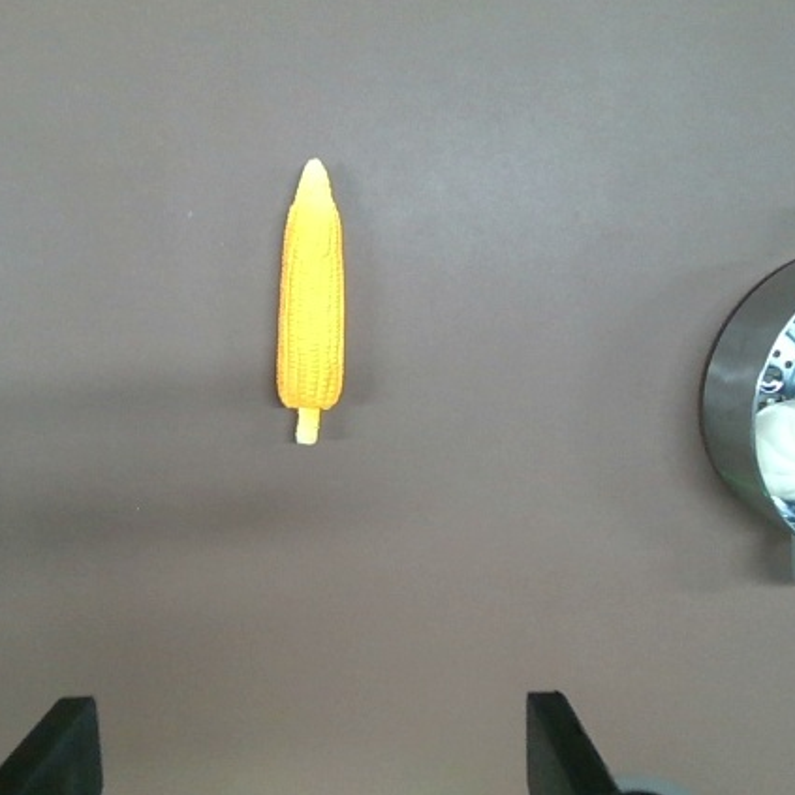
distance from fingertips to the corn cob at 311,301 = 39.1 cm
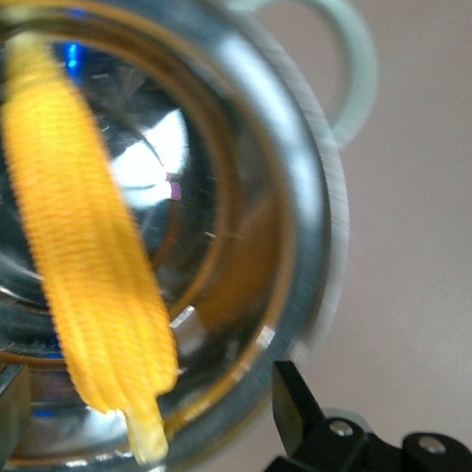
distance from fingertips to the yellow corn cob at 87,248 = 6.0 cm
